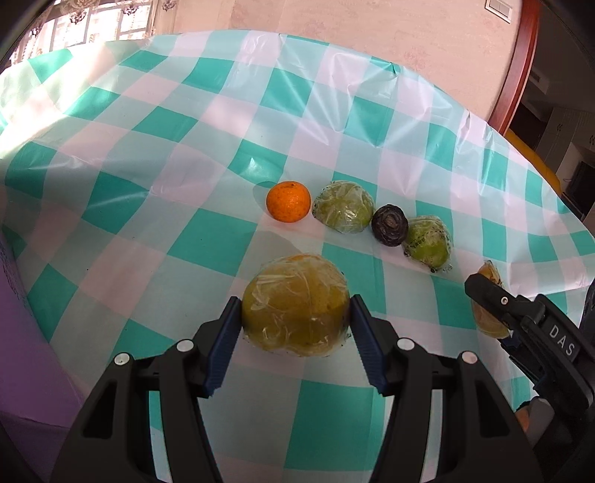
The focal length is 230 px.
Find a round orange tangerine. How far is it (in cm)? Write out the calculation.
Pixel: (288, 198)
Opposite edges: (266, 201), (310, 201)
Apparent size = 310 − 266 = 44 px
Real size ≈ 3.7 cm
Depth = focal length × real size ÷ apparent size = 230 × 3.7 ÷ 44 = 19.3 cm
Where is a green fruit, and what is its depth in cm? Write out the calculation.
Pixel: (344, 205)
Opposite edges: (322, 190), (368, 223)
Apparent size = √((368 − 322)² + (223 − 190)²) = 57 px
Real size ≈ 5.3 cm
Depth = focal length × real size ÷ apparent size = 230 × 5.3 ÷ 57 = 21.4 cm
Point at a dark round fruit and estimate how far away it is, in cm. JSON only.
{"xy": [389, 222], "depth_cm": 20.4}
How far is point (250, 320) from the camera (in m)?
0.103
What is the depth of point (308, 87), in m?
0.240
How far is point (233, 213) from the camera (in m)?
0.195
